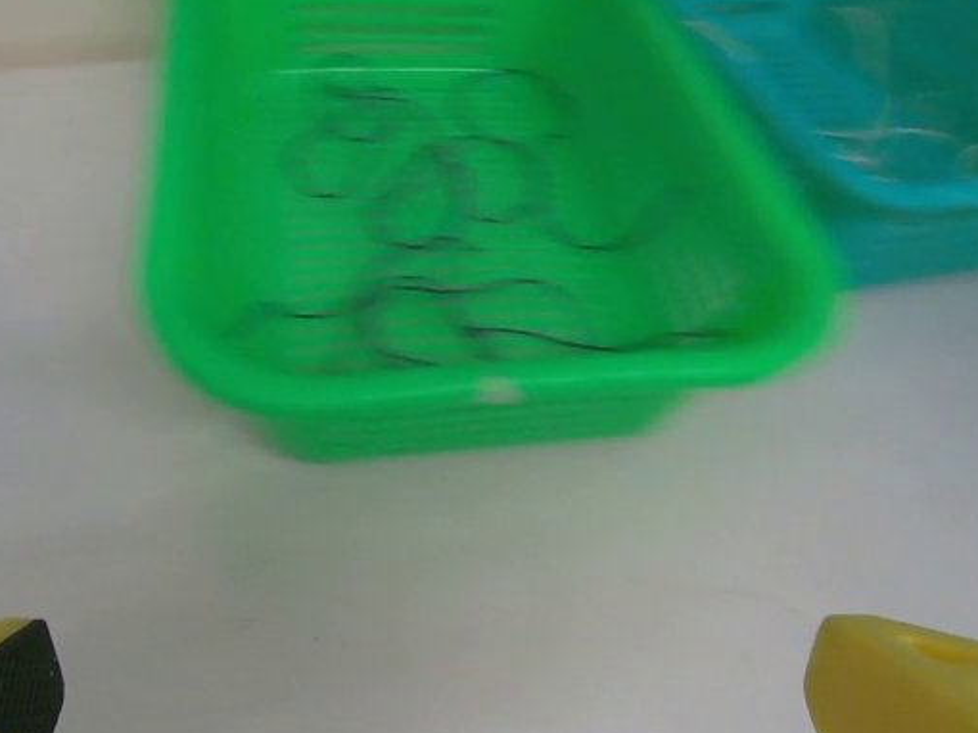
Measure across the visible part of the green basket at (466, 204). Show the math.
True span ≈ 25.9 cm
Edge pixels: (158, 188), (791, 188)
Apparent span = 791 - 158 = 633 px
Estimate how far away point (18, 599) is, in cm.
28.1
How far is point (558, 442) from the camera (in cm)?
34.5
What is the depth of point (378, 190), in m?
0.436
